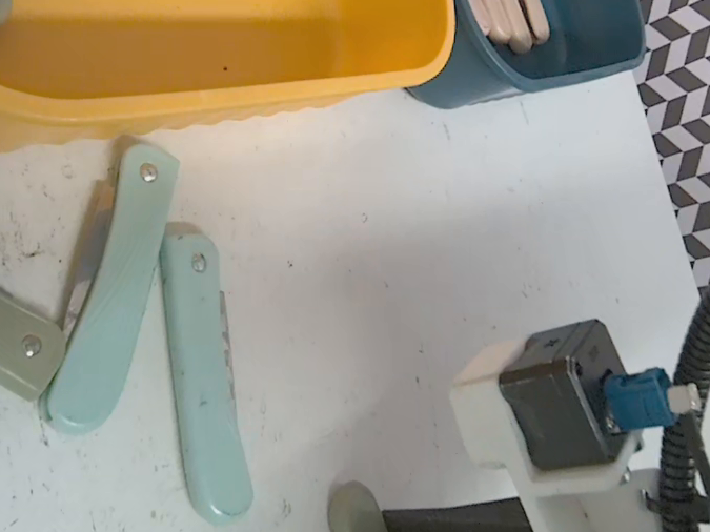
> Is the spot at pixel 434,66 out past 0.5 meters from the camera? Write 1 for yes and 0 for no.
0
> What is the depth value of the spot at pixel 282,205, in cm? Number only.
32.0
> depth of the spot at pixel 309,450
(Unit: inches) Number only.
12.1
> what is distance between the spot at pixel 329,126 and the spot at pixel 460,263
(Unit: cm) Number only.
11.3
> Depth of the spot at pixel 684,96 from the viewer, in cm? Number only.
71.3
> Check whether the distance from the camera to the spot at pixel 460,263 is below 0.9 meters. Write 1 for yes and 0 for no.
1
